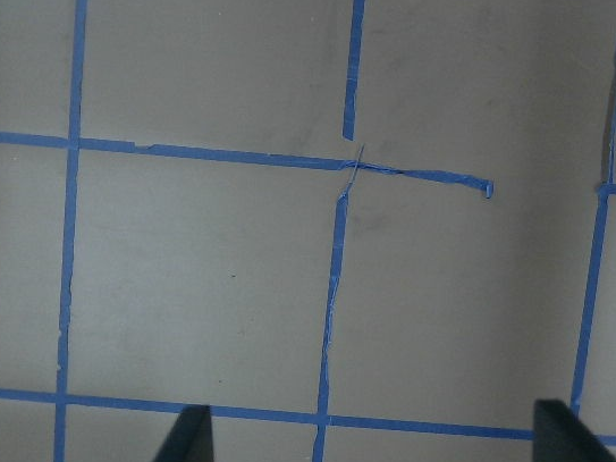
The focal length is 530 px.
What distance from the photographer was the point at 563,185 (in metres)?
0.47

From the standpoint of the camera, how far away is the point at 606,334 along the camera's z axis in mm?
482

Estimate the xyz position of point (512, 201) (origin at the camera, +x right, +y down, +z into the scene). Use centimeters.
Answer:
(18.6, -2.7, 47.3)

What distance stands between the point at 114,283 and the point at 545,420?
0.43 m

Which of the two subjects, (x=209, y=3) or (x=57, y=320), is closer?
(x=209, y=3)

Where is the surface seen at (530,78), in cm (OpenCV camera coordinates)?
(19.9, -13.6, 46.2)

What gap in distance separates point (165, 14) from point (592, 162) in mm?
406

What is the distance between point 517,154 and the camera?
1.538 ft

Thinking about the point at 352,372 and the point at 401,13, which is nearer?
the point at 401,13

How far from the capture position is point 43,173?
484 mm

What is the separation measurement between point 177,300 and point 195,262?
0.128 feet

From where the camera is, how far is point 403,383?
492 millimetres

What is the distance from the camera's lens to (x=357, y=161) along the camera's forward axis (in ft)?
1.56

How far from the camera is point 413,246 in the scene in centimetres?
48.0

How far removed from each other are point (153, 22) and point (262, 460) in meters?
0.41

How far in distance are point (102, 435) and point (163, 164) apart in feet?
0.86

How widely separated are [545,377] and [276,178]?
1.025 ft

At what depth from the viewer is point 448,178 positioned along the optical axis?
473mm

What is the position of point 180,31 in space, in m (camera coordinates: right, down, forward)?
(-0.112, -0.177, 0.468)

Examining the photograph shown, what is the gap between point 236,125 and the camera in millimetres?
474
